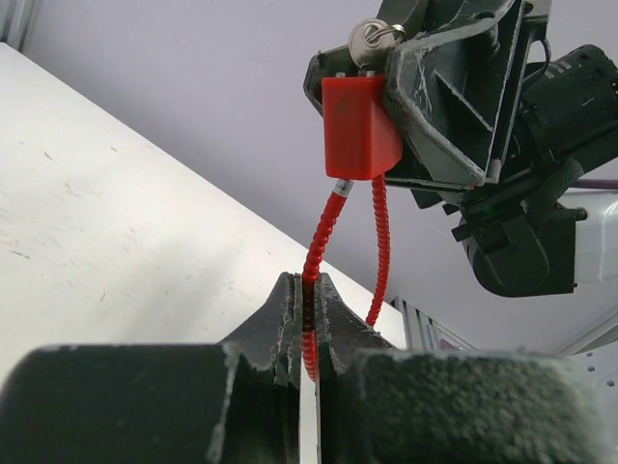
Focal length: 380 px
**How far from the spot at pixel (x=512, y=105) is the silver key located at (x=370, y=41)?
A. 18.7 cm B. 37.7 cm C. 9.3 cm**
C. 9.3 cm

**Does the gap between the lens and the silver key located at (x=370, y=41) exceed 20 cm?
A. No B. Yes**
A. No

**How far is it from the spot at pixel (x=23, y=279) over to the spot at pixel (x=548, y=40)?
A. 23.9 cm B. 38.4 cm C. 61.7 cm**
C. 61.7 cm

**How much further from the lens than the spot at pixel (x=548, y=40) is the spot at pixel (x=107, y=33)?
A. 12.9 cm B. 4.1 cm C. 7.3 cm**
C. 7.3 cm

